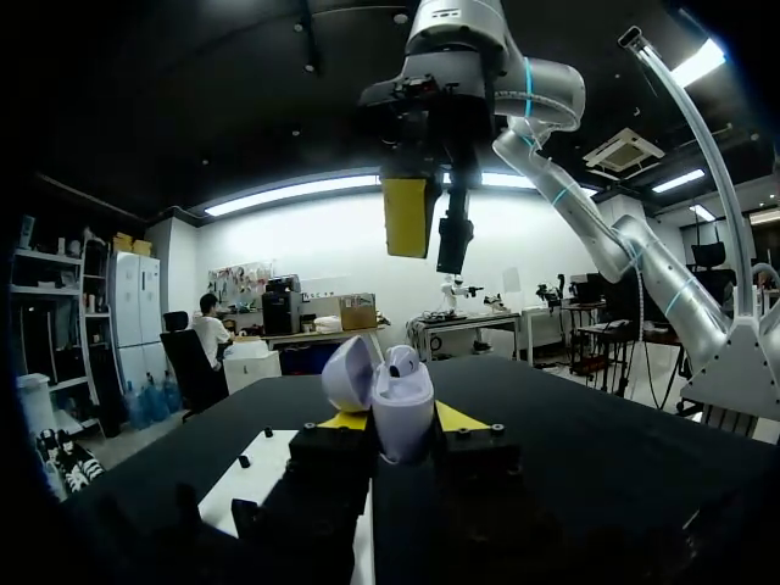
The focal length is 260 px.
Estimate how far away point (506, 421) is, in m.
0.299
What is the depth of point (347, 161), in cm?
283.4
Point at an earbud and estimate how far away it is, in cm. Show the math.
Pixel: (402, 358)
Edge pixels: (387, 365), (417, 355)
Size in the image = √((417 − 387)² + (365 − 355)²) = 32 px
True size ≈ 1.4 cm
Distance from the camera = focal length × true size ÷ size in the image = 260 × 1.4 ÷ 32 = 11.4 cm
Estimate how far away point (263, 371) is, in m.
1.891
